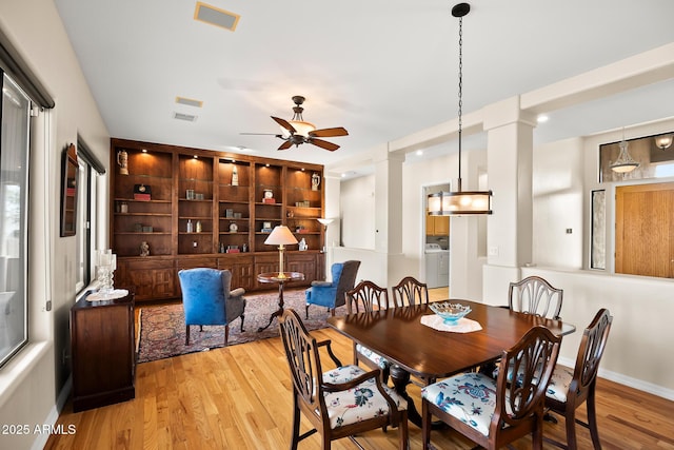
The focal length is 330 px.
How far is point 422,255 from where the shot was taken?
22.7 ft

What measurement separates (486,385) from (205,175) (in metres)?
6.13

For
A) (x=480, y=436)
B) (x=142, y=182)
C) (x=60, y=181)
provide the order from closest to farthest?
1. (x=480, y=436)
2. (x=60, y=181)
3. (x=142, y=182)

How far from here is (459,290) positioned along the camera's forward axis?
6078 mm

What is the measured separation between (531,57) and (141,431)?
4.12 meters

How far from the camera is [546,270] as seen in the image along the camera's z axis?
339 centimetres

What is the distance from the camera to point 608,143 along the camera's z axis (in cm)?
507

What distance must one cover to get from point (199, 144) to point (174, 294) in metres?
2.77

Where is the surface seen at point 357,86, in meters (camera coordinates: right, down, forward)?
(0.21, -1.42, 3.36)

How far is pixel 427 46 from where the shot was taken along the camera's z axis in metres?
2.62

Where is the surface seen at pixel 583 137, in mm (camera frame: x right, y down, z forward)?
(4002, -1417, 5277)

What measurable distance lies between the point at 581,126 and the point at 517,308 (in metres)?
2.99

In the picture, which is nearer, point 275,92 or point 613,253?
point 275,92

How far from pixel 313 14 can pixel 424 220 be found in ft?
17.2

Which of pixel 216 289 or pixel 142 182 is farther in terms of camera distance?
pixel 142 182

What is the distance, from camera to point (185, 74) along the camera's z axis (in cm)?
312

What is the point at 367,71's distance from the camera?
119 inches

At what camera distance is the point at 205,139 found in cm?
554

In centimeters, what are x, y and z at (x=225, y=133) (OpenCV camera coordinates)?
(-174, -144, 510)

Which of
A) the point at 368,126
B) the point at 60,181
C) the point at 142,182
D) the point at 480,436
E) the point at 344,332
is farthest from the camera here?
the point at 142,182

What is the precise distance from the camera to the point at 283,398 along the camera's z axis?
8.66 feet

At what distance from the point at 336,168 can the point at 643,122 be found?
5.02m

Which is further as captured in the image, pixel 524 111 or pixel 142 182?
pixel 142 182
